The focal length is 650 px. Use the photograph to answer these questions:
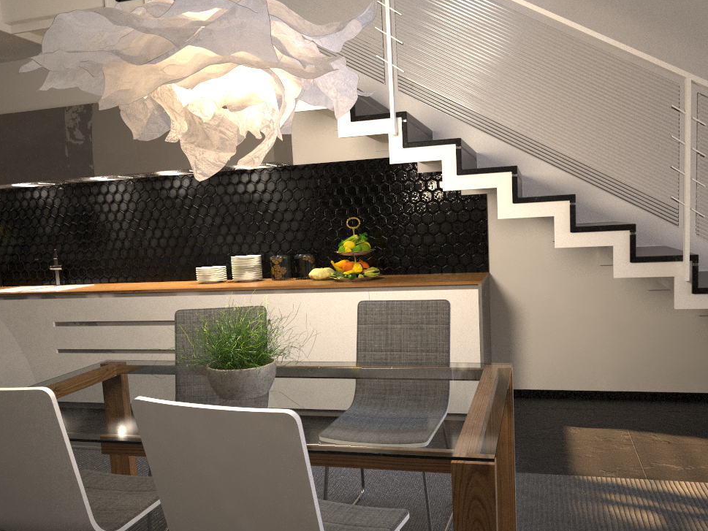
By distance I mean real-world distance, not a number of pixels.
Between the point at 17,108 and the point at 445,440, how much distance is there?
16.9 ft

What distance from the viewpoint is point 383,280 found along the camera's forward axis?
4271 mm

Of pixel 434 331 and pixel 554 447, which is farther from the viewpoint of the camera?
pixel 554 447

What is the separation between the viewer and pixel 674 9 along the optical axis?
4.03 metres

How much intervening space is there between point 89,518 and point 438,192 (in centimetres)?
332

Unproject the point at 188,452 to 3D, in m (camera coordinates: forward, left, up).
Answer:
(1.38, 0.36, -0.40)

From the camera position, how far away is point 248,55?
1.85m

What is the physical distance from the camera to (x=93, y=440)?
1.78 metres

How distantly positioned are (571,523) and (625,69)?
219cm

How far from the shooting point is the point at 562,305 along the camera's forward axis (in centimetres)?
434

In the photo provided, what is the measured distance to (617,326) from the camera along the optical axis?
4257 mm

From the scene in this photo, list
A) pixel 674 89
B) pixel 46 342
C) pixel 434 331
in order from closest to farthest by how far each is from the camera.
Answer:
pixel 434 331
pixel 674 89
pixel 46 342

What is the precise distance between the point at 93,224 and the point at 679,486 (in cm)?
453

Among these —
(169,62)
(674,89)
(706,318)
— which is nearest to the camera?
(169,62)

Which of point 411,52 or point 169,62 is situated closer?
point 169,62

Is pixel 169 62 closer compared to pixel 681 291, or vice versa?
pixel 169 62

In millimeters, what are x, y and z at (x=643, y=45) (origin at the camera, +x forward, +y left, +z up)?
(4095, -1799, 1364)

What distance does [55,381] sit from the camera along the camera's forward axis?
254 centimetres

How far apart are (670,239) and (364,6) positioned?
2382mm

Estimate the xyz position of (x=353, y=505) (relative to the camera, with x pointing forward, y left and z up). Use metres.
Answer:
(1.85, 0.00, -0.70)

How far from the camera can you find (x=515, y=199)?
11.5 ft

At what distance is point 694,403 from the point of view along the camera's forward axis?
4114mm

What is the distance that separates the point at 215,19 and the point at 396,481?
225 centimetres
